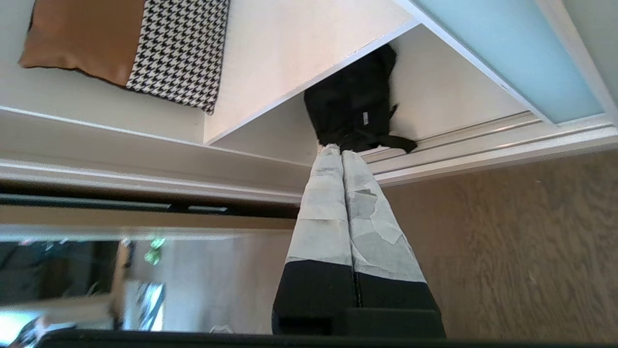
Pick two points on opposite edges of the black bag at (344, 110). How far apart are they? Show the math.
True size: about 28.5 cm
Edges: (310, 118), (390, 100)
Size in the image = sqrt((390 - 310)^2 + (118 - 100)^2) = 82 px
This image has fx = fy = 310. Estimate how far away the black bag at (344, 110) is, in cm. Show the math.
Distance from the camera = focal length * true size / size in the image = 310 * 28.5 / 82 = 107.7 cm
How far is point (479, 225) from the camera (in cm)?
83.1
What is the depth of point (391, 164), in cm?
97.9
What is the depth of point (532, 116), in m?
0.708
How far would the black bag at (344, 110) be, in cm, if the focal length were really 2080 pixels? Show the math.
Distance from the camera = focal length * true size / size in the image = 2080 * 28.5 / 82 = 722.9 cm
